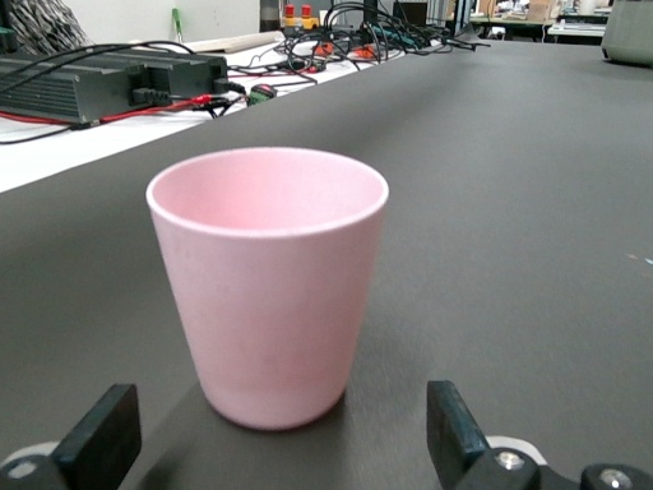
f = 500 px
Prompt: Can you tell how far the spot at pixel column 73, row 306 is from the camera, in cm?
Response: 23.4 cm

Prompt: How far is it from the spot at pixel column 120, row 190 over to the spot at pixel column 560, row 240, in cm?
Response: 31.0 cm

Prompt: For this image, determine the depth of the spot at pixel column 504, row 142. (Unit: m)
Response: 0.511 m

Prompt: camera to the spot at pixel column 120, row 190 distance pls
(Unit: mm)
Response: 370 mm

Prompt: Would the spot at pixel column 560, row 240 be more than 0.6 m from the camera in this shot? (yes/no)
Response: no

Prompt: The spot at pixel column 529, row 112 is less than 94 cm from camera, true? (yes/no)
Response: yes

